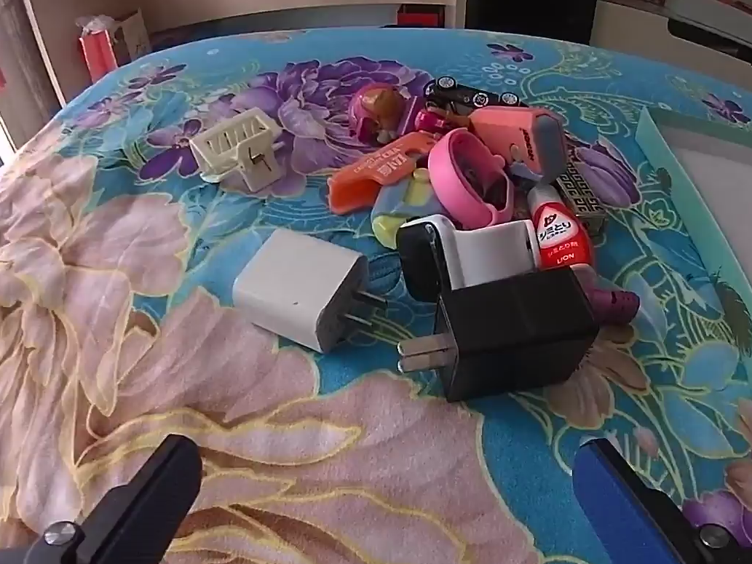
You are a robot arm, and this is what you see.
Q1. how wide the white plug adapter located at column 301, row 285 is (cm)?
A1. 4.8 cm

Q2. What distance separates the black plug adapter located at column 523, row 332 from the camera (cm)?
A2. 13.8 cm

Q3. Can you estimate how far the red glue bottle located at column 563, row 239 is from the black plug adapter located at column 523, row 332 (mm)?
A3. 76 mm

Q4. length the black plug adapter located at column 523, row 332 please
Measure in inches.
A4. 2.6 in

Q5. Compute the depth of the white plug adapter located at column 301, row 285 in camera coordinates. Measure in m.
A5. 0.170 m

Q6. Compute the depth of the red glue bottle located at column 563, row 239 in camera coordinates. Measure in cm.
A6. 19.1 cm

